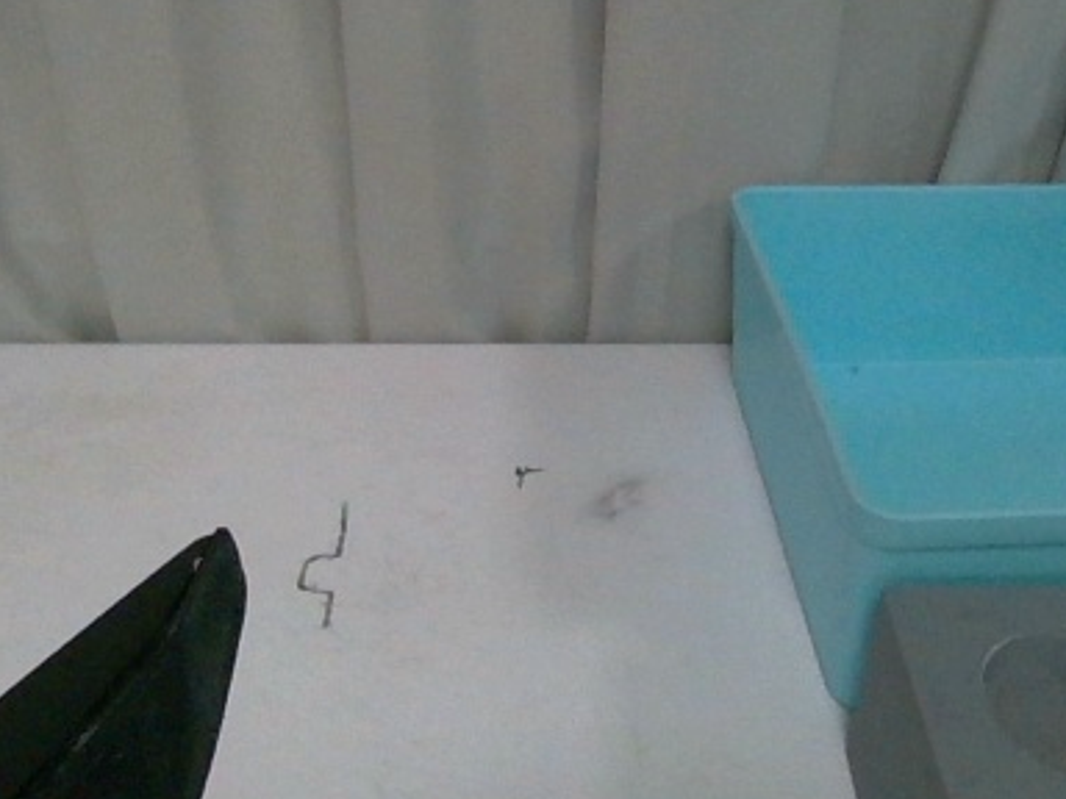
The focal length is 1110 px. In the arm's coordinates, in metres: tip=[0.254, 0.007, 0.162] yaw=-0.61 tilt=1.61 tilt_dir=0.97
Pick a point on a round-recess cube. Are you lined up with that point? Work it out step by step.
Round-recess cube: pixel (1047, 794)
Spot straight below the gripper: below the image
Offset right in the image ≈ 0.119 m
Offset up in the image ≈ 0.111 m
Image right, in the arm's axes = (cos(yaw), sin(yaw)) = (cos(-0.61), sin(-0.61)) = (0.820, -0.573)
Image up, in the arm's axes = (-sin(yaw), cos(yaw)) = (0.573, 0.820)
Move = offset right × image right + offset up × image up = 0.119 × (0.820, -0.573) + 0.111 × (0.573, 0.820) = (0.161, 0.023) m
Goal = tip + move = (0.254, 0.007) + (0.161, 0.023) = (0.415, 0.030) m
Length of the move = √(0.161² + 0.023²) = 0.163 m
Lined up (within 0.02 m)? 0.163 ≥ 0.02, so no
